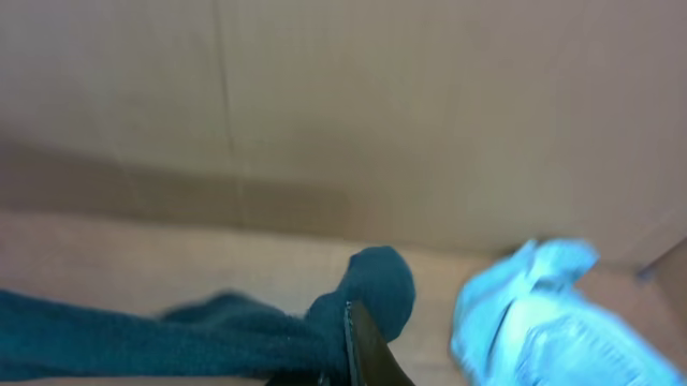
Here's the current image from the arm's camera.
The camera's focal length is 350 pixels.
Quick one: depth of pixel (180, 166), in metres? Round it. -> Approx. 0.44 metres.
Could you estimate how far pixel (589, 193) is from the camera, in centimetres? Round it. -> Approx. 45 centimetres.
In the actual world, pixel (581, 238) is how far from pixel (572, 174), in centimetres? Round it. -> Approx. 15 centimetres.
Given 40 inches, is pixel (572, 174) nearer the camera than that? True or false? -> True.
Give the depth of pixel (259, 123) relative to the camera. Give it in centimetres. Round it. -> Approx. 39 centimetres.
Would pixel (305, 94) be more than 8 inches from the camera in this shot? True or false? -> True.
